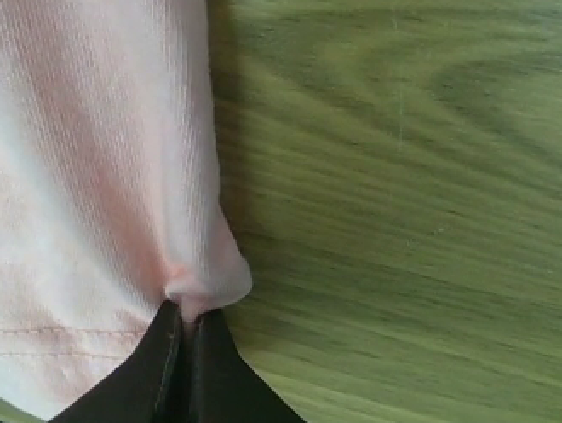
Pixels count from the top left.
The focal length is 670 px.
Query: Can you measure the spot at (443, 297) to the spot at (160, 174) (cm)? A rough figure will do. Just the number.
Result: 6
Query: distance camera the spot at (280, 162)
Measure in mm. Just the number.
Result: 117
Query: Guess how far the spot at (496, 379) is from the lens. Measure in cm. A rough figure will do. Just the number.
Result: 15
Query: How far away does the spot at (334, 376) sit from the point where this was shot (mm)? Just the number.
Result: 162
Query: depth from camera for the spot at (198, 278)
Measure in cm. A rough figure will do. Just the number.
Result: 13
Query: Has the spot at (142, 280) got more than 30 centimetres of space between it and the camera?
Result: no
